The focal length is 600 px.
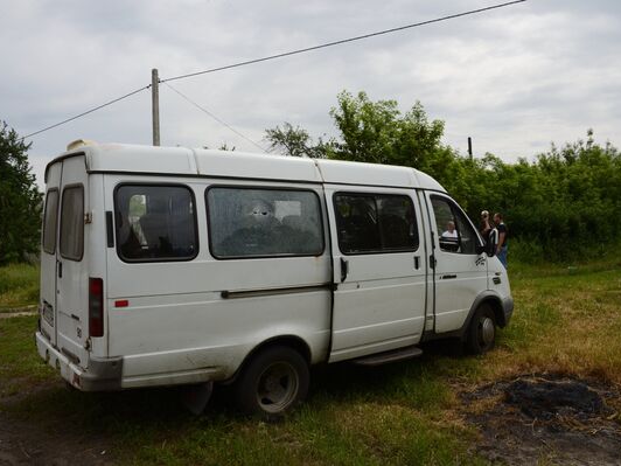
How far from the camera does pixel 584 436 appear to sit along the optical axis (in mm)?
4654

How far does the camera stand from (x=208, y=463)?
13.9 ft

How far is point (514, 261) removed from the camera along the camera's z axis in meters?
19.7

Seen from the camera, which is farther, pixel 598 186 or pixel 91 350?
pixel 598 186

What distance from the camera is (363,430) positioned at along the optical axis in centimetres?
473

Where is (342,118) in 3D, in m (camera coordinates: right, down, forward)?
(1.07, -3.82, 20.08)

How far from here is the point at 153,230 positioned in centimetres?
450

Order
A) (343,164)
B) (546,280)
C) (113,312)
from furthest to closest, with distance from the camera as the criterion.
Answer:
1. (546,280)
2. (343,164)
3. (113,312)

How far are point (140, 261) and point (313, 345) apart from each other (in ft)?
5.80

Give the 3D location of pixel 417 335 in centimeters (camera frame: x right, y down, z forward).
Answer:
(111, 107, 629)

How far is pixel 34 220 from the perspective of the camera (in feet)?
97.0

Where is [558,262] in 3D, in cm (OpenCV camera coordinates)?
(858, 101, 2090)

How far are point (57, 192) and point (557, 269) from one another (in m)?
17.6

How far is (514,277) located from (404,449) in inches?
541

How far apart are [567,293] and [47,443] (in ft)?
32.0

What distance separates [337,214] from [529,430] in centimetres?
241

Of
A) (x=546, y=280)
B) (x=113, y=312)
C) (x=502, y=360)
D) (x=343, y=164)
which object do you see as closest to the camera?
(x=113, y=312)

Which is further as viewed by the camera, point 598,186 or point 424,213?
point 598,186

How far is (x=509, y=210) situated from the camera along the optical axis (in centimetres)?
2262

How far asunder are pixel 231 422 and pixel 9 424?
207cm

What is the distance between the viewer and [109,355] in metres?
4.27

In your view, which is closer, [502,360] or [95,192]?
[95,192]

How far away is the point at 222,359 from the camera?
186 inches
